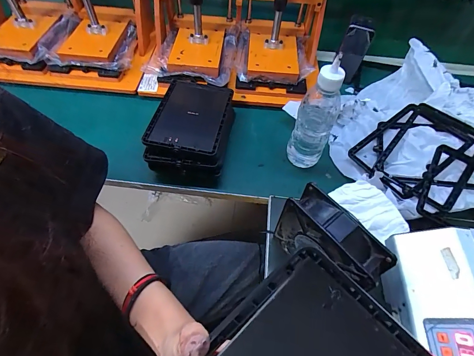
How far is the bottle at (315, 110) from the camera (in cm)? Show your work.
Edges: (341, 53), (295, 166)
Actual size: about 18.8 cm
Size in pixels = sqrt((341 - 295)^2 + (166 - 53)^2) = 122 px
Focal length: about 290 px
Depth = focal length * actual size / size in pixels = 290 * 18.8 / 122 = 44.7 cm
